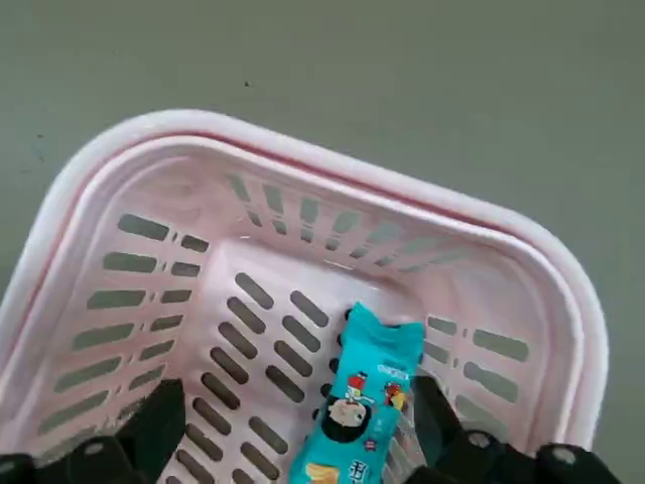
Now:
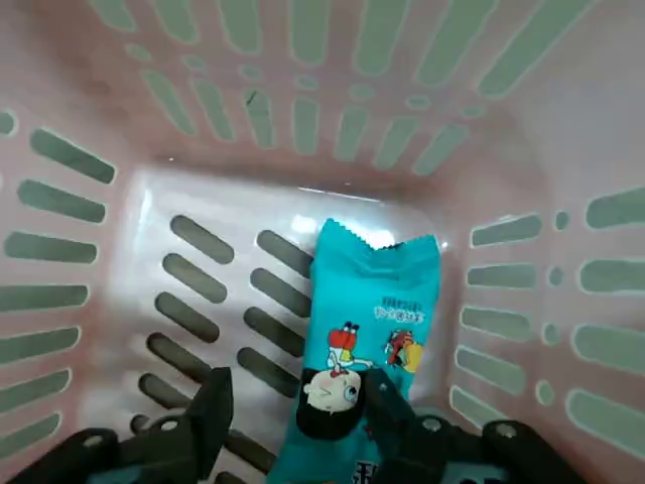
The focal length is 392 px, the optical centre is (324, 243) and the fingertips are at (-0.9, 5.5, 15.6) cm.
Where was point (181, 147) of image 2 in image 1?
[250, 231]
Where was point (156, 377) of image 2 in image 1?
[213, 375]
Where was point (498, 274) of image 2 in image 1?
[434, 350]
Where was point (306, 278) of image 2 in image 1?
[319, 327]
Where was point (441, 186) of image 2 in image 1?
[412, 284]
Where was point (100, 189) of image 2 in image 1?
[200, 257]
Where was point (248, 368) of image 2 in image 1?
[272, 379]
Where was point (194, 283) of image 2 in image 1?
[244, 318]
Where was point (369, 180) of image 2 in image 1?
[367, 270]
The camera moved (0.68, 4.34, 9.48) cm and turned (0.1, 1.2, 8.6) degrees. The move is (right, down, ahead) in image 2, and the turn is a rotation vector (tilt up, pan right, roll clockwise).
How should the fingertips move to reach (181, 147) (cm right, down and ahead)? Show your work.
Match in image 1: (250, 231)
Lens distortion: small
With the camera's turn undone = (250, 231) rotated by (-0.1, -1.2, -8.6) degrees = (241, 243)
Shift in y = 243 - 147 = 96 px
Pixels from centre = 243 - 243 = 0 px
Depth = (focal length * move down - pixels from centre * move ahead) / shift = (392 * 4.34 - 0 * 9.48) / 96 = (1701.28 - 0) / 96 = 1701.28 / 96 = 17.7 cm
Right of the camera = (x - centre x) * depth / focal length = (181 - 324) * 17.7 / 392 = -6.5 cm
Down from the camera = (y - centre y) * depth / focal length = (147 - 243) * 17.7 / 392 = -4.3 cm
From the fingertips = (right, down, depth) - fingertips = (-6.5, -4.3, 17.7) - (-0.9, 5.5, 15.6) = (-5.6, -9.8, 2.1) cm
Between the fingers? no
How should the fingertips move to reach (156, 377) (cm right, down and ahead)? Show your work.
Match in image 1: (213, 375)
Lens distortion: small
With the camera's turn undone = (213, 375) rotated by (-0.1, -1.2, -8.6) degrees = (225, 392)
Shift in x = 225 - 156 = 69 px
Pixels from centre = 225 - 324 = -99 px
Depth = (focal length * move right - pixels from centre * move ahead) / shift = (392 * 0.68 - (-99) * 9.48) / 69 = (266.56 - (-938.52)) / 69 = 1205.08 / 69 = 17.5 cm
Right of the camera = (x - centre x) * depth / focal length = (156 - 324) * 17.5 / 392 = -7.5 cm
Down from the camera = (y - centre y) * depth / focal length = (377 - 243) * 17.5 / 392 = 6.0 cm
From the fingertips = (right, down, depth) - fingertips = (-7.5, 6.0, 17.5) - (-0.9, 5.5, 15.6) = (-6.6, 0.5, 1.9) cm
Between the fingers? no
